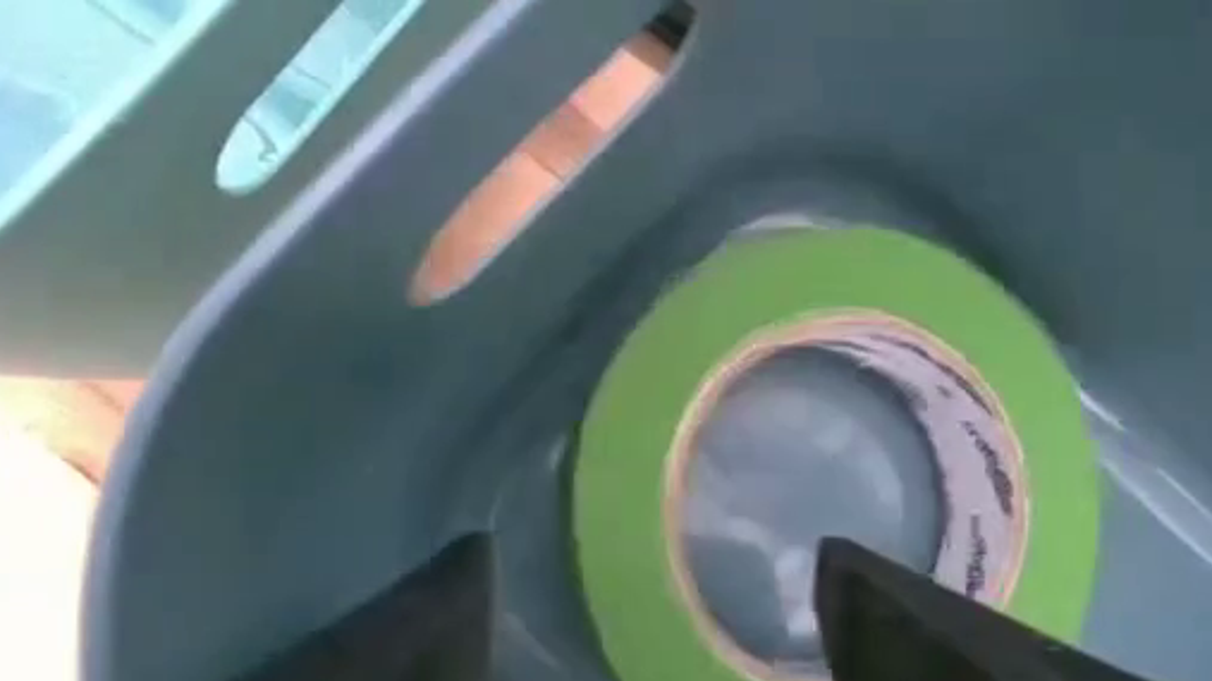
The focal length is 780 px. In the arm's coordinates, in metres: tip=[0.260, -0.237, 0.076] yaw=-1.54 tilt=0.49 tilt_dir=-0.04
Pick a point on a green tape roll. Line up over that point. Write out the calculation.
Green tape roll: pixel (632, 479)
Spot straight below the gripper: (626, 555)
Offset right in the image: about 0.000 m
Offset up in the image: about 0.016 m
Image right, in the arm's axes = (cos(yaw), sin(yaw)) = (cos(-1.54), sin(-1.54)) = (0.031, -1.000)
Image up, in the arm's axes = (-sin(yaw), cos(yaw)) = (1.000, 0.031)
Move = offset right * image right + offset up * image up = 0.000 * (0.031, -1.000) + 0.016 * (1.000, 0.031) = (0.016, 0.000) m
Goal = tip + move = (0.260, -0.237) + (0.016, 0.000) = (0.276, -0.237) m
Length of the move = sqrt(0.016^2 + 0.000^2) = 0.016 m
Already lined up (within 0.02 m)? 0.016 < 0.02, so yes
